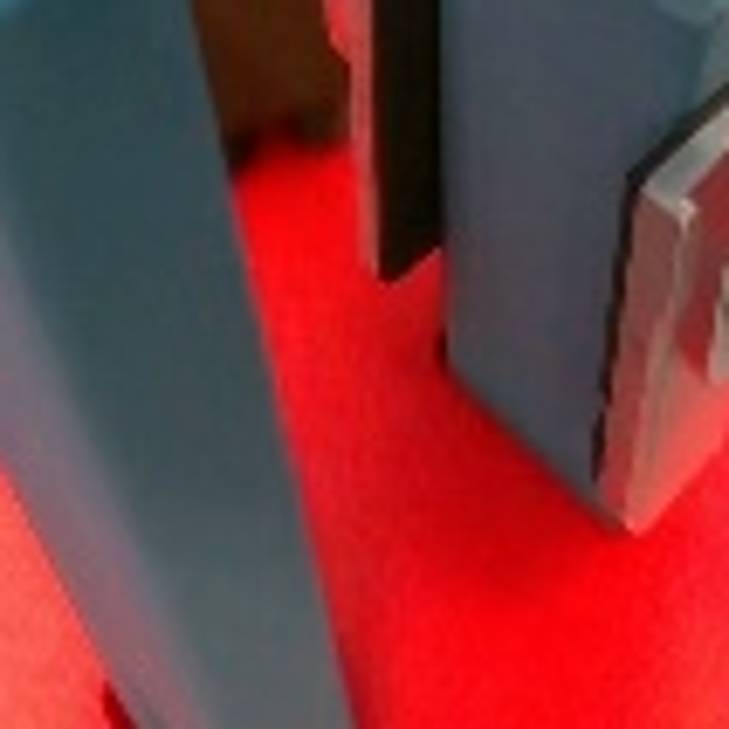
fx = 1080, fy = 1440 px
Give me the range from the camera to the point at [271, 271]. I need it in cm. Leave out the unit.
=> 18.7
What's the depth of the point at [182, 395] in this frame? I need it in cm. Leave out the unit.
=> 7.6
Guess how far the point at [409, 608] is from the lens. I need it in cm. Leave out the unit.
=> 15.0
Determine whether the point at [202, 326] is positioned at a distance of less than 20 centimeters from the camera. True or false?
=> True
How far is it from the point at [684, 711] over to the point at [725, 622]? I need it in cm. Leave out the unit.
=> 1.2
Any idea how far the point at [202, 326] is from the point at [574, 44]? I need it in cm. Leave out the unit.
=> 6.6
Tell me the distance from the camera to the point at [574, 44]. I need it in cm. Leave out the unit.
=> 12.5
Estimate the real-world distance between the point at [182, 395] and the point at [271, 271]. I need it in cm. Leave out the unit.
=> 11.2
